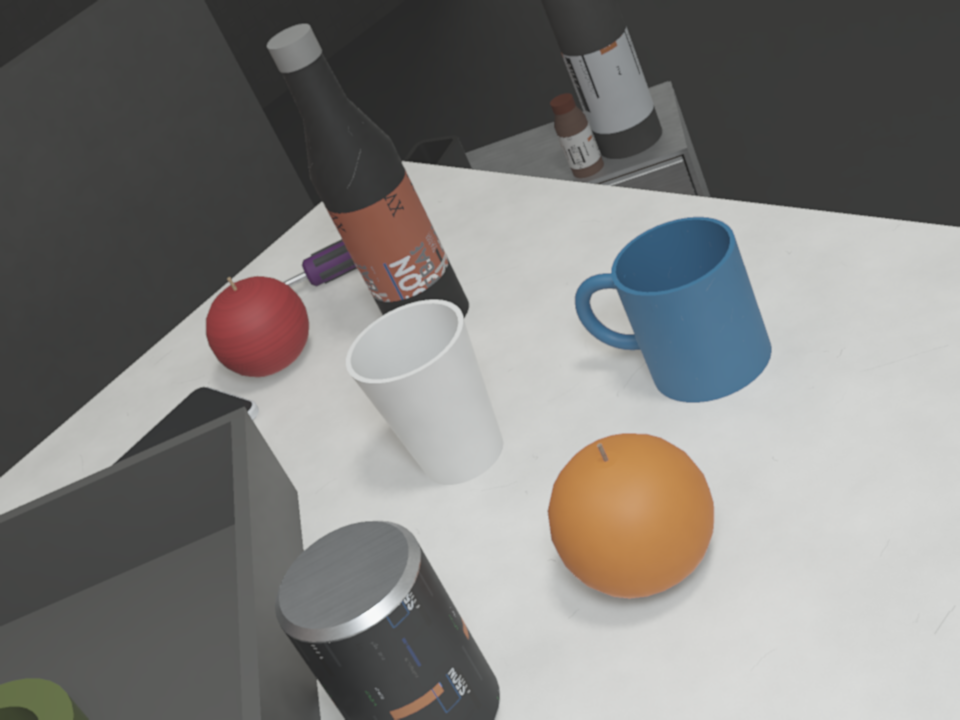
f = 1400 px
> Checking: how far is pixel (x=268, y=374) from my camera right now?
A) 0.505 m
B) 4.090 m
C) 2.036 m
D) 1.014 m
D
> Checking: how far is the bottle at pixel (x=364, y=185) from my camera right now?
A) 0.911 m
B) 0.568 m
A
> Checking: how far is the cup at pixel (x=432, y=394) from my camera right now?
A) 0.105 m
B) 0.207 m
C) 0.406 m
D) 0.798 m
D
> Checking: how far is the mug at pixel (x=691, y=321) from my camera right now?
A) 1.106 m
B) 1.562 m
C) 0.783 m
C
> Checking: how far is the can at pixel (x=383, y=629) from my camera right now?
A) 0.622 m
B) 0.903 m
A
> Checking: how far is pixel (x=538, y=533) from my camera right now?
A) 0.785 m
B) 0.371 m
A
